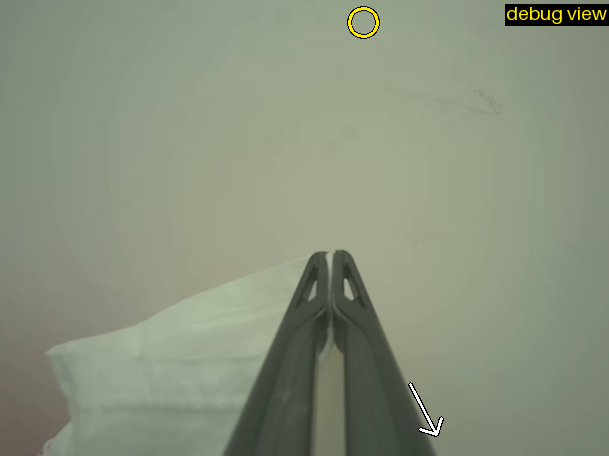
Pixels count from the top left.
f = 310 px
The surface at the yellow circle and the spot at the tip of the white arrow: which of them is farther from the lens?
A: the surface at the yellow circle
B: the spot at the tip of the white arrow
A
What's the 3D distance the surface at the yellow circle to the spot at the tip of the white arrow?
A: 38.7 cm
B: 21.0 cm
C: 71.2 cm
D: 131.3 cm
A
